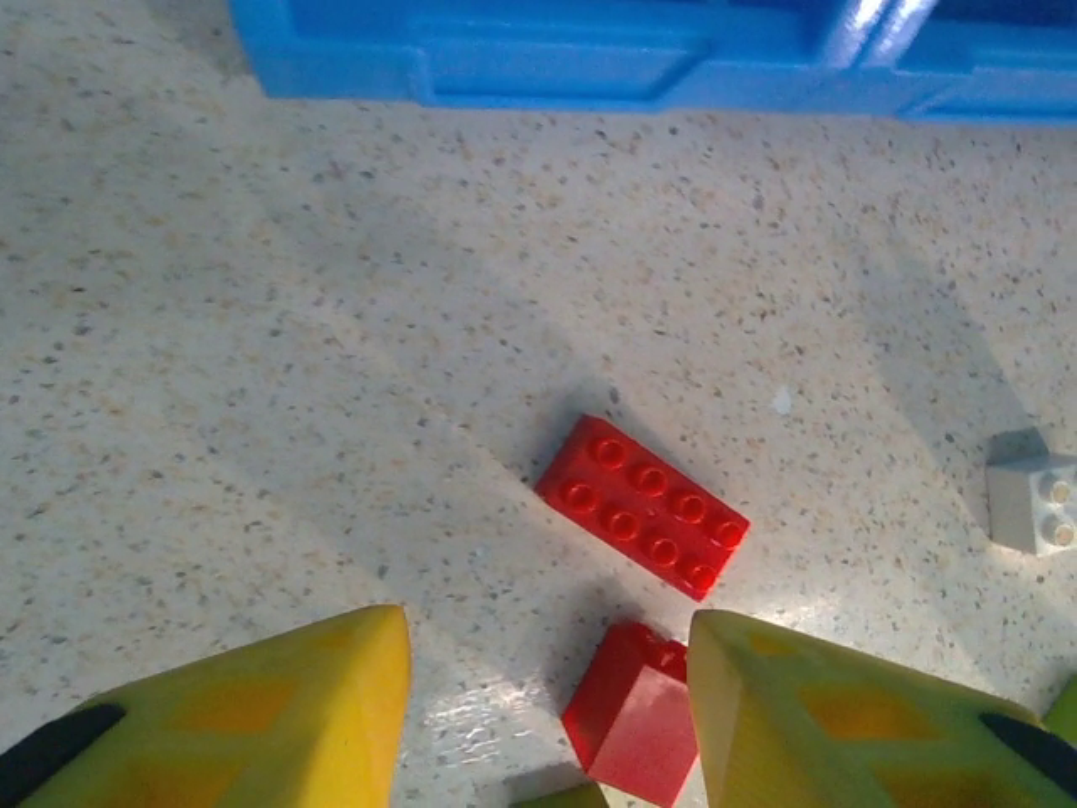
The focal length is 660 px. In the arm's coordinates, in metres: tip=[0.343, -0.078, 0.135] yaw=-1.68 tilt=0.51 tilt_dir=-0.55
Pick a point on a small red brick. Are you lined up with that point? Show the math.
Small red brick: pixel (631, 716)
Where the gripper would land: (461, 501)
Error right in the image ≈ 0.048 m
Error up in the image ≈ -0.061 m
Image right, in the arm's axes = (cos(yaw), sin(yaw)) = (cos(-1.68), sin(-1.68)) = (-0.109, -0.994)
Image up, in the arm's axes = (-sin(yaw), cos(yaw)) = (0.994, -0.109)
Move = error right · image right + error up · image up = 0.048 · (-0.109, -0.994) + (-0.061) · (0.994, -0.109) = (-0.066, -0.041) m
Goal = tip + move = (0.343, -0.078) + (-0.066, -0.041) = (0.277, -0.119) m
Distance to move = √((-0.066)² + (-0.041)²) = 0.078 m
Lined up (within 0.02 m)? 0.078 ≥ 0.02, so no
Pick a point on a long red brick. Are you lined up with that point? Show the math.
Long red brick: pixel (643, 507)
Where the gripper would land: (461, 501)
Error right in the image ≈ 0.055 m
Error up in the image ≈ 0.000 m
Image right, in the arm's axes = (cos(yaw), sin(yaw)) = (cos(-1.68), sin(-1.68)) = (-0.109, -0.994)
Image up, in the arm's axes = (-sin(yaw), cos(yaw)) = (0.994, -0.109)
Move = error right · image right + error up · image up = 0.055 · (-0.109, -0.994) + 0.000 · (0.994, -0.109) = (-0.006, -0.055) m
Goal = tip + move = (0.343, -0.078) + (-0.006, -0.055) = (0.337, -0.133) m
Distance to move = √((-0.006)² + (-0.055)²) = 0.055 m
Lined up (within 0.02 m)? 0.055 ≥ 0.02, so no
